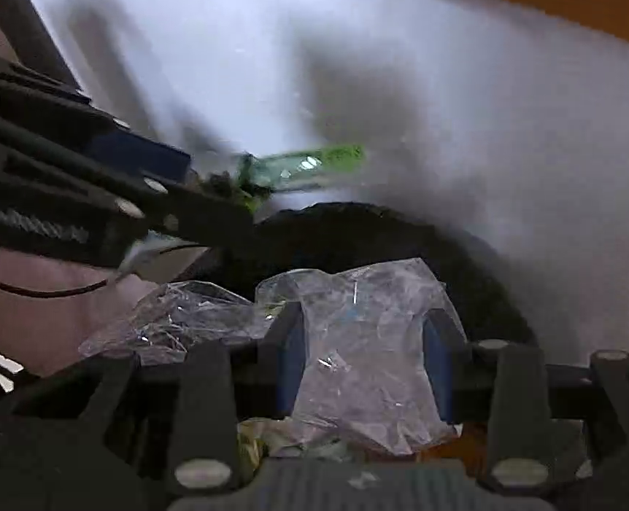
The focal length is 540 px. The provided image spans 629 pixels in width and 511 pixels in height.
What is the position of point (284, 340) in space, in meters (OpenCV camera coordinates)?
(-0.006, 0.017, 0.110)

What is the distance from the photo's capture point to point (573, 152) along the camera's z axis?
0.243 m

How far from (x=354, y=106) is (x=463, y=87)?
9.9 centimetres

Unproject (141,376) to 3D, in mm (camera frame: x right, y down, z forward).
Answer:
(-30, 22, 90)

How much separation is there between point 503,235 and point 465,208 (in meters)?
0.031

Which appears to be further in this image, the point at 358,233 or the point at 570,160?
the point at 358,233

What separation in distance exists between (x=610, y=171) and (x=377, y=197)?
21.0 centimetres

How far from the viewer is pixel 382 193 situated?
412mm

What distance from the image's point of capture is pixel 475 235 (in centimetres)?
36.5

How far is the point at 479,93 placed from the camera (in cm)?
26.0

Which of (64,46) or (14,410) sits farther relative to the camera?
(64,46)

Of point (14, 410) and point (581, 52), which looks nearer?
point (14, 410)

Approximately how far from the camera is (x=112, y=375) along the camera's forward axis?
0.085 metres

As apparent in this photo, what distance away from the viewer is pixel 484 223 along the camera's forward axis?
0.347 metres

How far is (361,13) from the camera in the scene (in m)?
0.271

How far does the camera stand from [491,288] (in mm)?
337

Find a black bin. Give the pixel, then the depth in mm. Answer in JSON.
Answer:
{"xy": [464, 262], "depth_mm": 348}

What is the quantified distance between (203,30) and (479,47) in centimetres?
25.9
